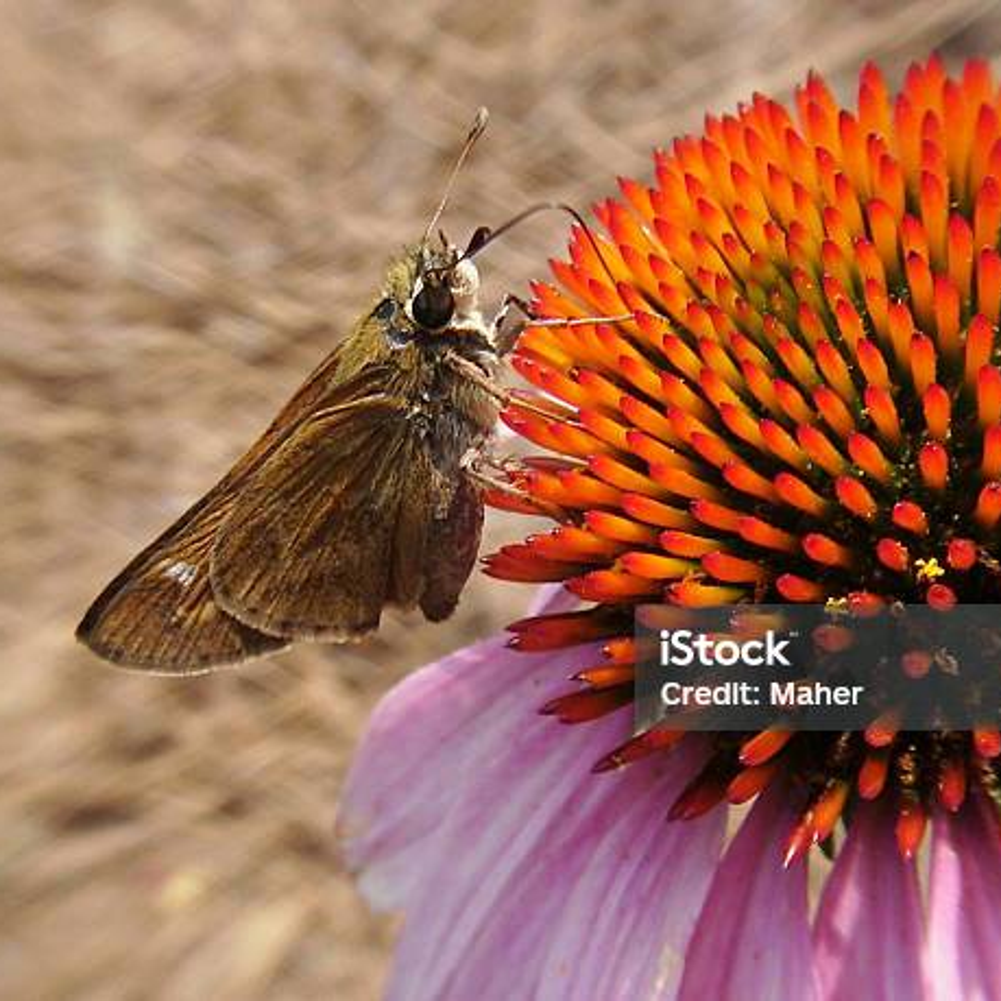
Q1. Please, the length of the brown butterfly at pixel x=339, y=487?
A1. 2.3 cm

